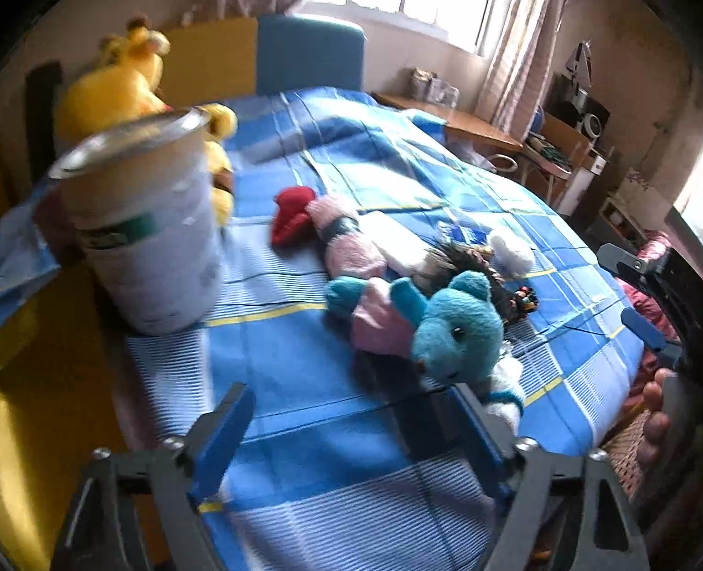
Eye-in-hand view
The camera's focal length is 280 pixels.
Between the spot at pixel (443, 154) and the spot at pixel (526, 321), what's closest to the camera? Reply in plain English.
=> Going with the spot at pixel (526, 321).
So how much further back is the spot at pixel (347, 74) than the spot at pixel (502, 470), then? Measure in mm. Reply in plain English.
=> Close to 711 mm.
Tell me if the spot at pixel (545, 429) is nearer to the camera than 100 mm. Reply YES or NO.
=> NO.
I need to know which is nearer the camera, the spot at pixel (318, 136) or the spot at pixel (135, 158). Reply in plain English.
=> The spot at pixel (135, 158) is closer.
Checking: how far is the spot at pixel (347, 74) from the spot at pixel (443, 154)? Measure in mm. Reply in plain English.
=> Close to 527 mm.
